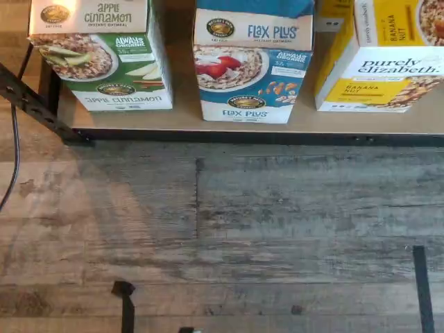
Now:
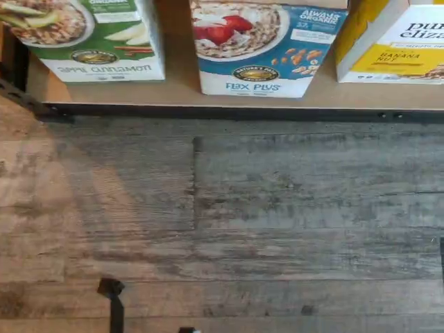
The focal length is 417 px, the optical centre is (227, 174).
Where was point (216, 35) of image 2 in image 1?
[213, 71]
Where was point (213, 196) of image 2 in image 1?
[213, 209]
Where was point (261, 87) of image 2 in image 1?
[252, 113]
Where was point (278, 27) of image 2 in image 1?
[261, 65]
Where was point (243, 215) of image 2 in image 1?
[239, 225]
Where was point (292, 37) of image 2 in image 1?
[272, 73]
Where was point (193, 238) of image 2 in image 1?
[196, 246]
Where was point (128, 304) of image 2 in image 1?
[138, 304]
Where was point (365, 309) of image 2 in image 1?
[348, 309]
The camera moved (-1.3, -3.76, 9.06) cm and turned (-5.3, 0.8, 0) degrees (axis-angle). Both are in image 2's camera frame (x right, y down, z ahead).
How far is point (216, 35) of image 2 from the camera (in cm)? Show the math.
Match in image 1: (213, 71)
Lens distortion: small
Without the rotation = (213, 71) rotated by (5.3, -0.8, 0) degrees = (207, 29)
Disparity in x = 207 - 216 = -9 px, too small to triangulate
Estimated depth: about 36.9 cm
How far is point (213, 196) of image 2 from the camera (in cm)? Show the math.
Match in image 1: (213, 209)
Lens distortion: small
Without the rotation = (213, 209) rotated by (5.3, -0.8, 0) degrees = (207, 170)
Disparity in y = 170 - 196 = -26 px
Pixels from centre = 170 - 174 = -4 px
Depth = (focal length * move down - pixels from centre * move ahead) / disparity = (417 * (-3.76) - (-4) * 9.06) / (-26) = (-1567.92 - (-36.24)) / (-26) = -1531.68 / (-26) = 58.9 cm
